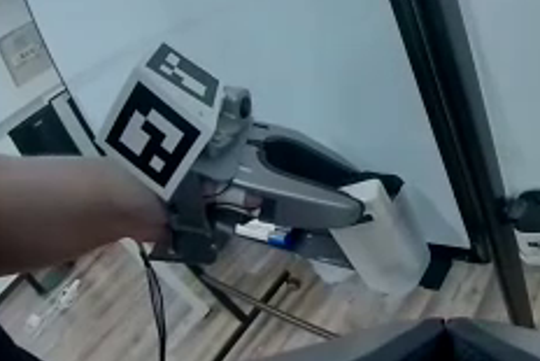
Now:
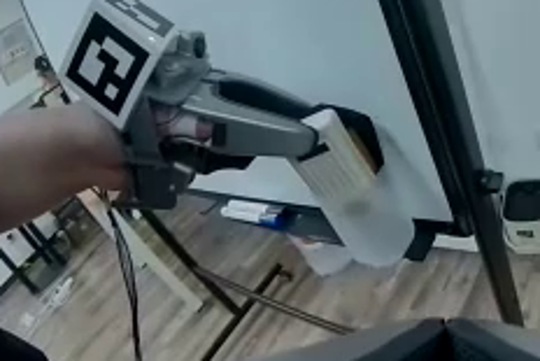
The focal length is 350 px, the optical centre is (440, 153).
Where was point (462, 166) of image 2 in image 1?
[482, 193]
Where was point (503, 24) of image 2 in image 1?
[516, 32]
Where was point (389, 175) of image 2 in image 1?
[408, 208]
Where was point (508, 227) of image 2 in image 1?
[521, 240]
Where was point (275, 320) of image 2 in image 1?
[282, 328]
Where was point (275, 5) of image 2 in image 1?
[285, 22]
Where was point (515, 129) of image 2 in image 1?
[527, 140]
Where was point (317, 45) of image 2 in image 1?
[329, 65]
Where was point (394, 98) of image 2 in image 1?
[411, 123]
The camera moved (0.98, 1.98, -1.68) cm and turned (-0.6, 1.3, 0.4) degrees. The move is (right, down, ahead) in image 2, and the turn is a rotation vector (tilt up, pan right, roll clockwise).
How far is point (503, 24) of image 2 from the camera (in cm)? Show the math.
Same point in image 1: (516, 32)
Lens distortion: small
With the camera's turn undone = (516, 32) rotated by (0.6, -1.3, -0.4) degrees = (507, 28)
Shift in x = 507 - 503 = 4 px, too small to triangulate
Depth by eye ~ 107.1 cm
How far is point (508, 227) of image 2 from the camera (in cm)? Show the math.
Same point in image 1: (521, 240)
Lens distortion: small
With the camera's turn undone = (521, 240) rotated by (0.6, -1.3, -0.4) degrees = (513, 235)
Shift in y = 235 - 227 = 8 px, too small to triangulate
Depth by eye ~ 125.6 cm
